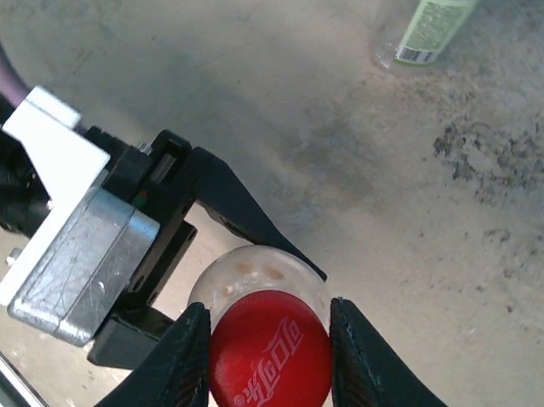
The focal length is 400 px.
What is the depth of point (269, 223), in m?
0.196
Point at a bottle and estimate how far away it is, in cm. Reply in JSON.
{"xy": [413, 31], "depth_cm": 28.5}
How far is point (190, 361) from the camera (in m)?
0.073
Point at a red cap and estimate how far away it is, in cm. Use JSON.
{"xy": [270, 346], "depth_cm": 8.9}
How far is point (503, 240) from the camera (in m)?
0.329
